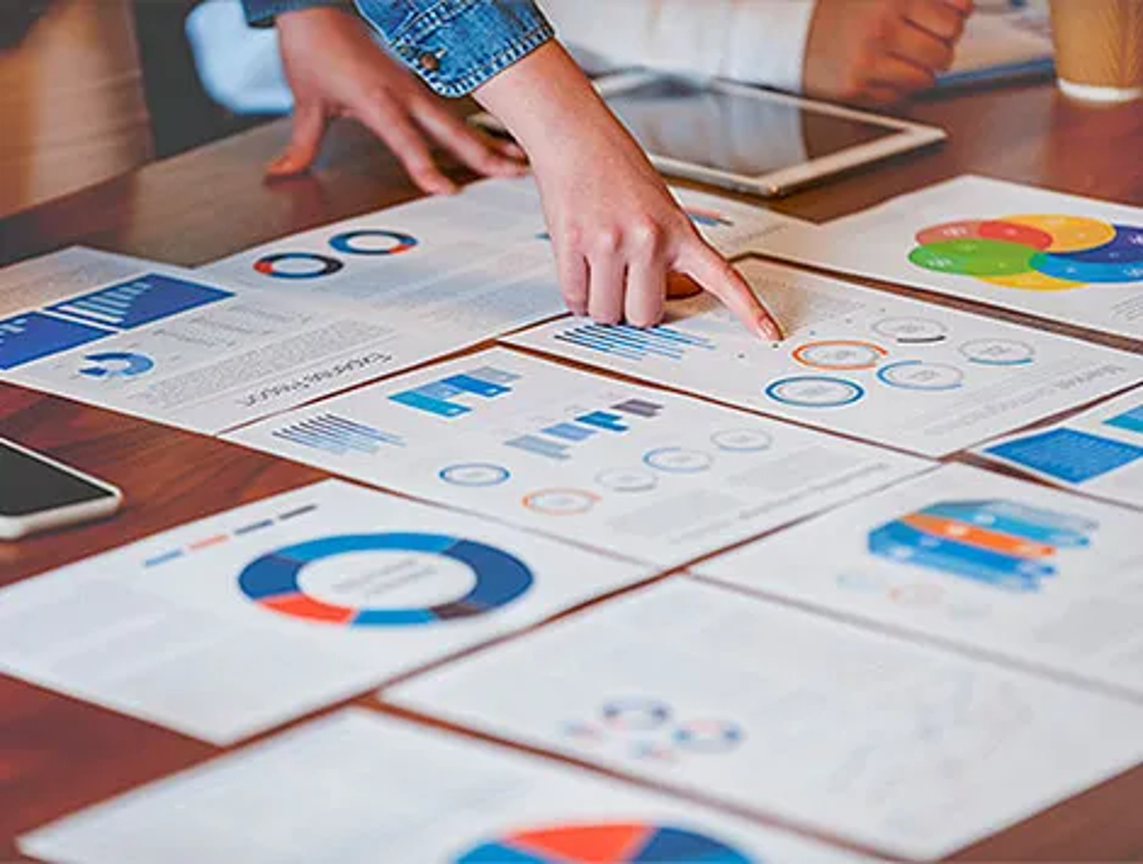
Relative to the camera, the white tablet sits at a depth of 2.3 meters.
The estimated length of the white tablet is 0.3 meters.
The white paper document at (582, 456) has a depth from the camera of 1.7 meters.
